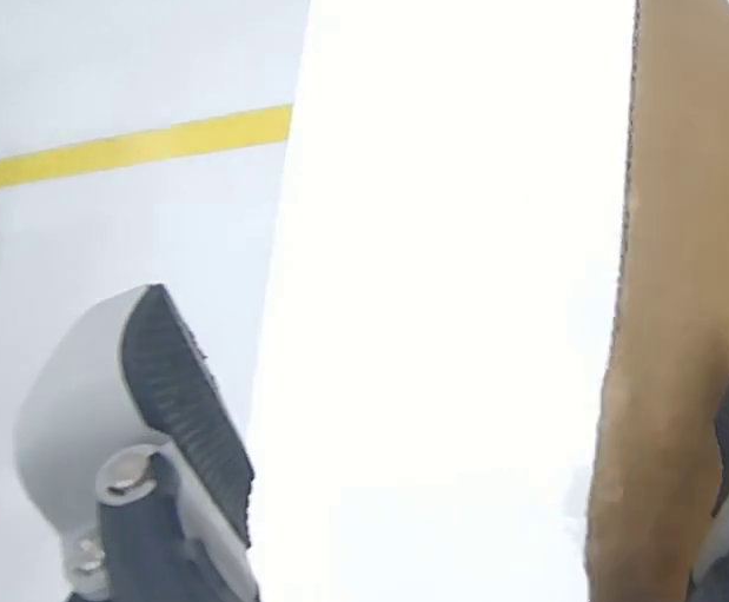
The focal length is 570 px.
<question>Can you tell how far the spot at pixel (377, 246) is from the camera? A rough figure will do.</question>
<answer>43 centimeters</answer>
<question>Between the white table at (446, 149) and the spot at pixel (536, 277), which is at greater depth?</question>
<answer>the white table at (446, 149)</answer>
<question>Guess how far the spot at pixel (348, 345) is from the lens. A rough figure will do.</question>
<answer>41 centimeters</answer>
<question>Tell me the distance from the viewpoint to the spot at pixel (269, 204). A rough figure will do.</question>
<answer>133 centimeters</answer>
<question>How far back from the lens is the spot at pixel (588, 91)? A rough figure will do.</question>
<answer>38 centimeters</answer>
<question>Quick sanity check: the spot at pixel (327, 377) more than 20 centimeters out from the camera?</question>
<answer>yep</answer>
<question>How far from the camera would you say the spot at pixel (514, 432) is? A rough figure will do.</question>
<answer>34 centimeters</answer>
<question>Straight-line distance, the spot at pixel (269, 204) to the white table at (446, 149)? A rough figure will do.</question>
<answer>96 centimeters</answer>
